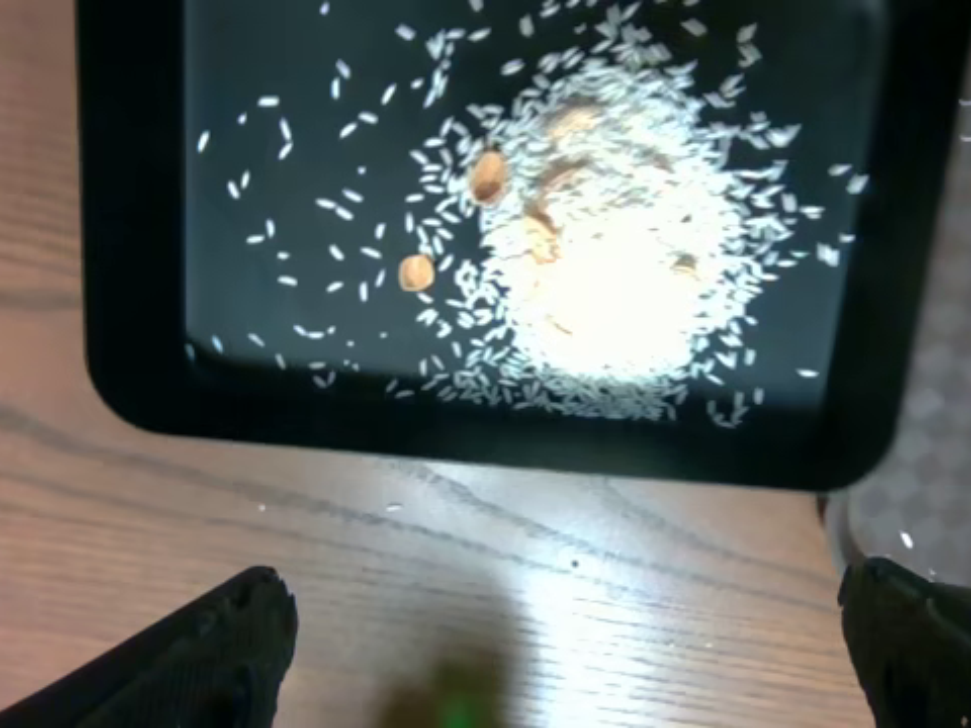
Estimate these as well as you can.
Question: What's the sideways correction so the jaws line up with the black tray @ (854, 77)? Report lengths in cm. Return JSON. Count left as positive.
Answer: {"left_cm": -10.7}

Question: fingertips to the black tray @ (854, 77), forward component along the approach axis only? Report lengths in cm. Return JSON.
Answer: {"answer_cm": 18.9}

